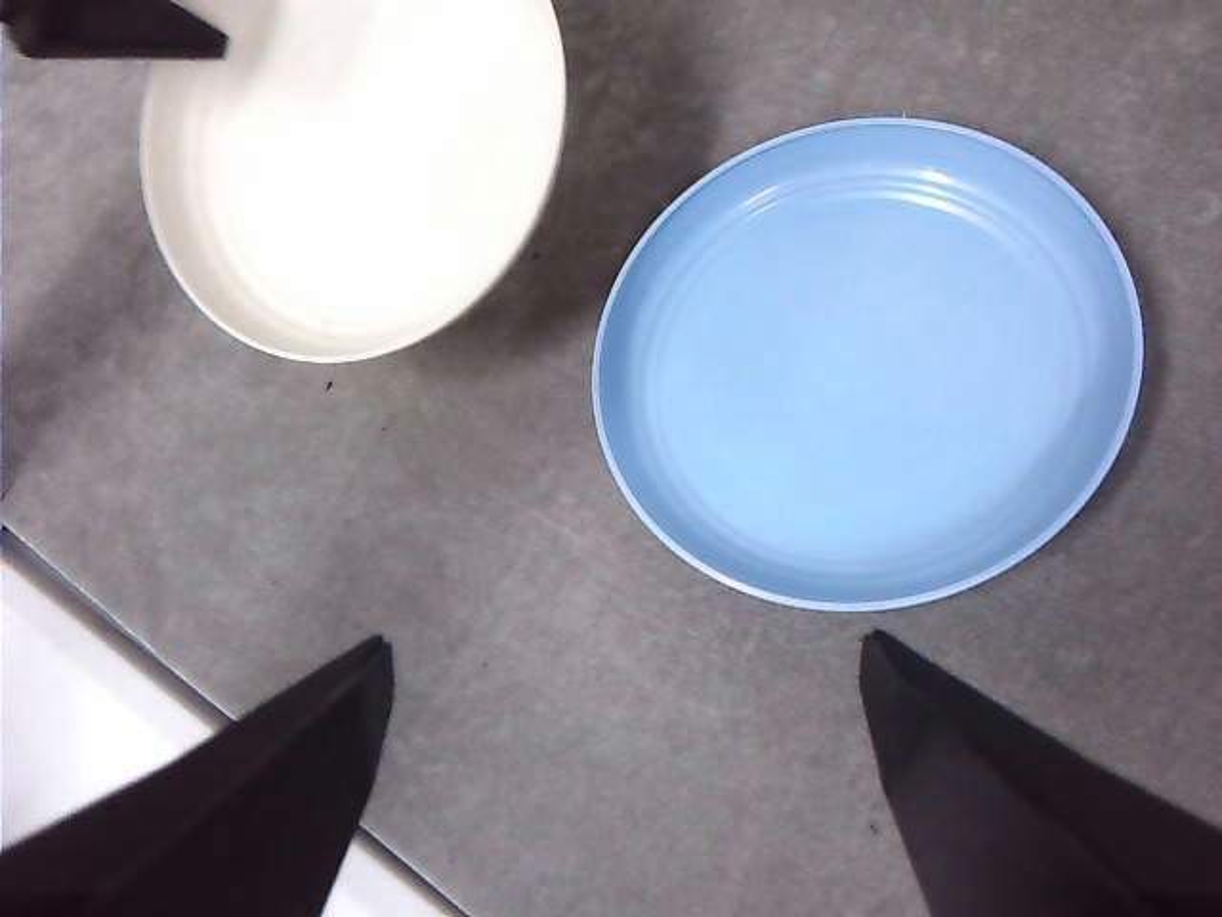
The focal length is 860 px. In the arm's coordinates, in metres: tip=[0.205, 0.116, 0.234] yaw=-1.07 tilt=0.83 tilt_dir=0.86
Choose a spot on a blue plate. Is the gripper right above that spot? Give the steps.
Blue plate: pixel (867, 352)
Spot straight below the gripper: (836, 755)
Error right in the picture ~ 0.026 m
Error up in the picture ~ 0.152 m
Picture right, in the arm's axes = (cos(yaw), sin(yaw)) = (cos(-1.07), sin(-1.07)) = (0.480, -0.877)
Picture up, in the arm's axes = (-sin(yaw), cos(yaw)) = (0.877, 0.480)
Move = error right * picture right + error up * picture up = 0.026 * (0.480, -0.877) + 0.152 * (0.877, 0.480) = (0.146, 0.050) m
New position = tip + move = (0.205, 0.116) + (0.146, 0.050) = (0.351, 0.166) m
Distance to move = sqrt(0.146**2 + 0.050**2) = 0.154 m
Lined up (within 0.02 m)? 0.154 >= 0.02, so no
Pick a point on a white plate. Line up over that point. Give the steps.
White plate: pixel (350, 172)
Spot straight below the gripper: (836, 755)
Error right in the picture ~ -0.183 m
Error up in the picture ~ 0.243 m
Picture right, in the arm's axes = (cos(yaw), sin(yaw)) = (cos(-1.07), sin(-1.07)) = (0.480, -0.877)
Picture up, in the arm's axes = (-sin(yaw), cos(yaw)) = (0.877, 0.480)
Move = error right * picture right + error up * picture up = -0.183 * (0.480, -0.877) + 0.243 * (0.877, 0.480) = (0.125, 0.277) m
New position = tip + move = (0.205, 0.116) + (0.125, 0.277) = (0.330, 0.393) m
Distance to move = sqrt(0.125**2 + 0.277**2) = 0.304 m
Lined up to begin with (within 0.02 m)? 0.304 >= 0.02, so no
